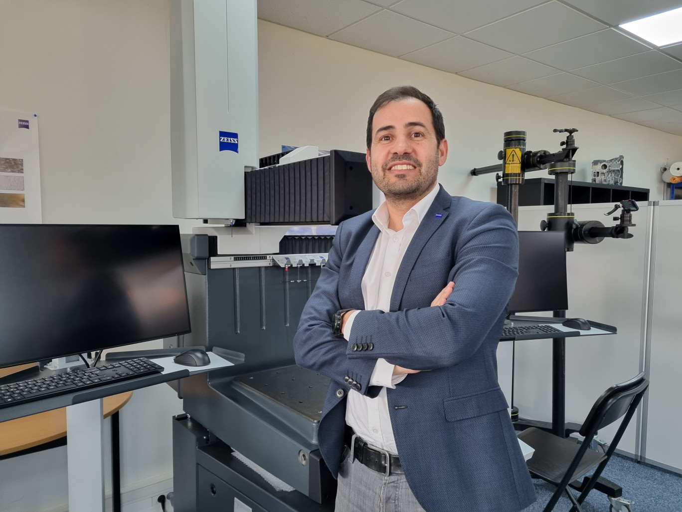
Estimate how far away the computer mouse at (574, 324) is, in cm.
240.6
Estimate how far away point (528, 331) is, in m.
2.262
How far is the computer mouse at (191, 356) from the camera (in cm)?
133.1
